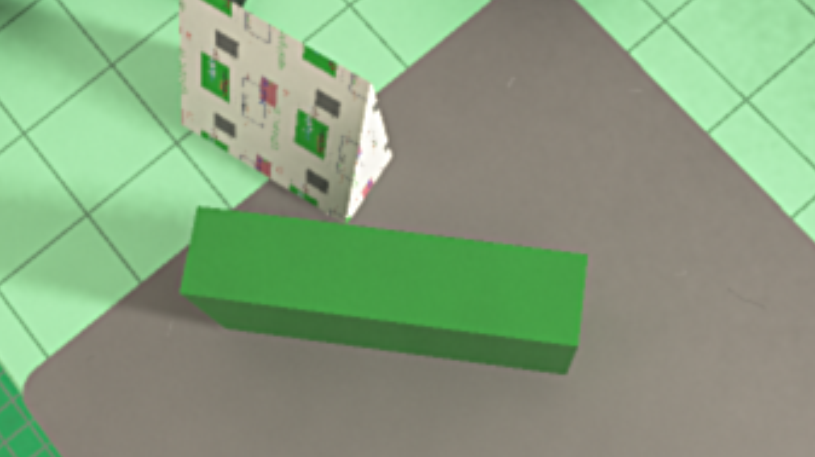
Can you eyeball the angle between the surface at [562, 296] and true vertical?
90 degrees
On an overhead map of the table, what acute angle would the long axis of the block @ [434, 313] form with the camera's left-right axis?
8 degrees
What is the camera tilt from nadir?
15 degrees
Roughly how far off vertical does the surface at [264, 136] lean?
22 degrees
